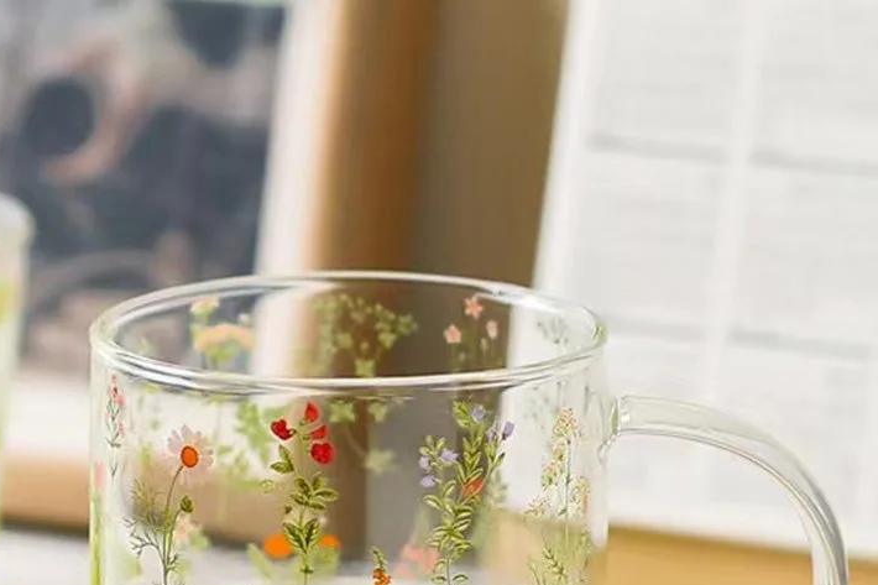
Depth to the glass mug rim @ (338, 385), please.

around 46.9 centimeters

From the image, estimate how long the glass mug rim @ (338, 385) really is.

around 8.6 centimeters

